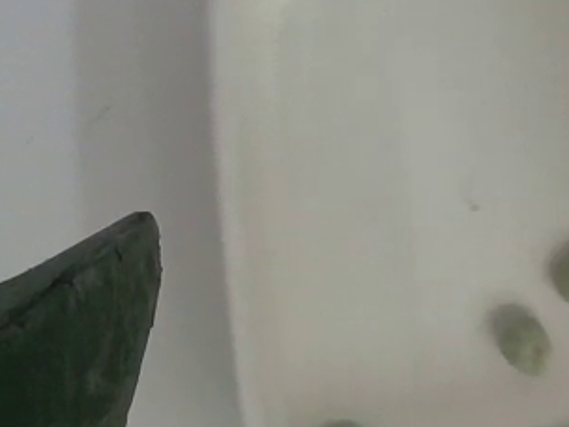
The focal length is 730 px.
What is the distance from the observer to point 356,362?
0.41m

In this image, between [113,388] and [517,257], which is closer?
[113,388]

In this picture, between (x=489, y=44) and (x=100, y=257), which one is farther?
(x=489, y=44)

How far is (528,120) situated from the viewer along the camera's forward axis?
42.0cm

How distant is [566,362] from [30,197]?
31.4 centimetres

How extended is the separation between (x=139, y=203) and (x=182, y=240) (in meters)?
0.03

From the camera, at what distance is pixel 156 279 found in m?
0.15

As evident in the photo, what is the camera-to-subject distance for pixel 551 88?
1.381 feet

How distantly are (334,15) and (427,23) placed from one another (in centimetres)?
5.6

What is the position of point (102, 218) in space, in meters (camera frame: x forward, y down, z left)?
(0.414, 0.002, 0.098)

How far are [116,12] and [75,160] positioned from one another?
0.09 meters

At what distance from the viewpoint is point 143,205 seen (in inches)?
16.31

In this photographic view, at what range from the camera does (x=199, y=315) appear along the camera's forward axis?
413mm

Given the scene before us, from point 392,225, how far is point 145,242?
0.28 metres

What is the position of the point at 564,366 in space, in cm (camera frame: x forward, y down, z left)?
(41.7, 8.9, -16.3)

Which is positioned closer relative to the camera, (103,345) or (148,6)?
(103,345)

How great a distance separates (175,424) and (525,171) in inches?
9.50

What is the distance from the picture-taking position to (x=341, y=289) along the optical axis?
41.5cm

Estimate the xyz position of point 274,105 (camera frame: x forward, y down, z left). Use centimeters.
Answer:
(41.7, -6.2, 0.5)

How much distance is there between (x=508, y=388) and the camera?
1.364ft

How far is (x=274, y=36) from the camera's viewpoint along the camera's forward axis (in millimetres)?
417
